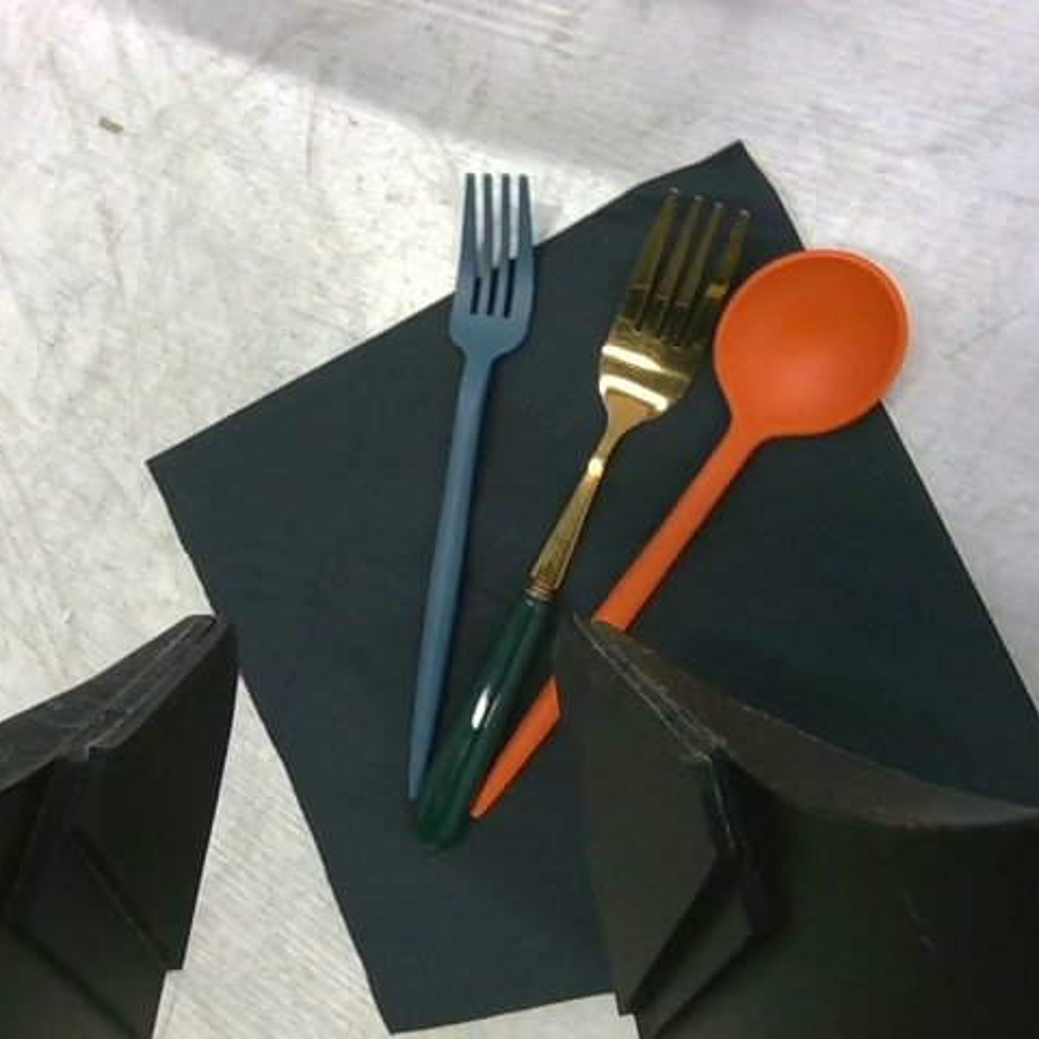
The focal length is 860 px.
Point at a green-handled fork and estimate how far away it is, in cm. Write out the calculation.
Position in the image: (663, 330)
Endpoints: (450, 843), (712, 206)
Apparent size = √((712 − 450)² + (843 − 206)²) = 689 px
True size ≈ 18.9 cm
Depth = focal length × true size ÷ apparent size = 860 × 18.9 ÷ 689 = 23.6 cm
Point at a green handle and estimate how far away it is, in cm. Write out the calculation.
Position in the image: (466, 756)
Endpoints: (457, 709), (505, 730)
Apparent size = √((505 − 457)² + (730 − 709)²) = 52 px
True size ≈ 1.5 cm
Depth = focal length × true size ÷ apparent size = 860 × 1.5 ÷ 52 = 24.8 cm
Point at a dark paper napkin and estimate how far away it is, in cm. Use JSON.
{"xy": [821, 600], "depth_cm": 21.5}
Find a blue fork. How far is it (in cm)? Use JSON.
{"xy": [494, 293], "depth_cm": 24.1}
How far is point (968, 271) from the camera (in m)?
0.20
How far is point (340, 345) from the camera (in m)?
0.26
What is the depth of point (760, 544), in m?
0.22
